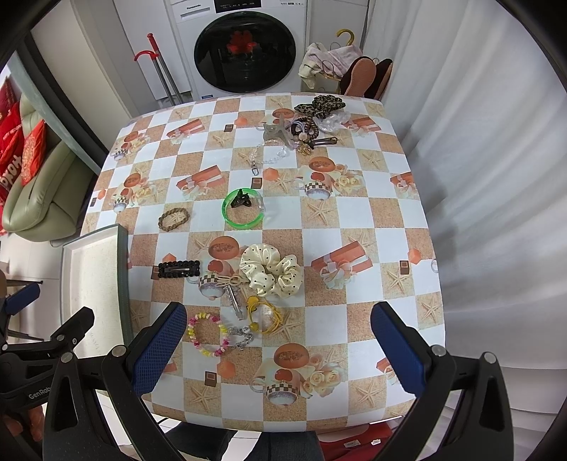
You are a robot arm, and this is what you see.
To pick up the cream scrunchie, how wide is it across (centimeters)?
7.0
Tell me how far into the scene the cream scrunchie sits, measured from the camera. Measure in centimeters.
33.1
